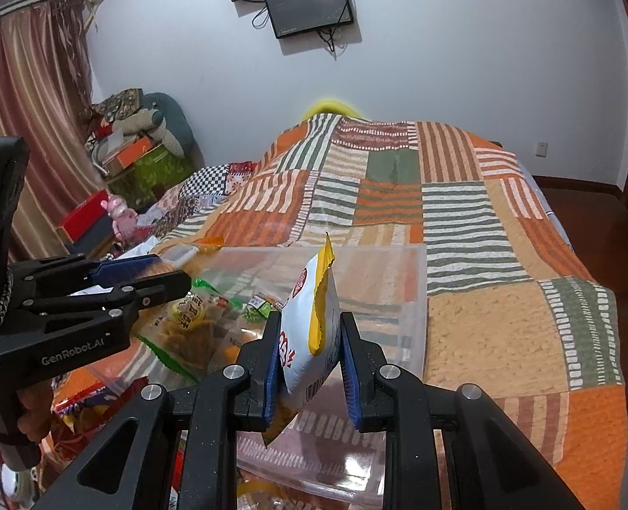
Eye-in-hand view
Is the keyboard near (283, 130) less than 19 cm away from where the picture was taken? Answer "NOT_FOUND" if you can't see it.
NOT_FOUND

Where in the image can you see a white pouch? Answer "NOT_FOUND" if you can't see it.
(311, 316)

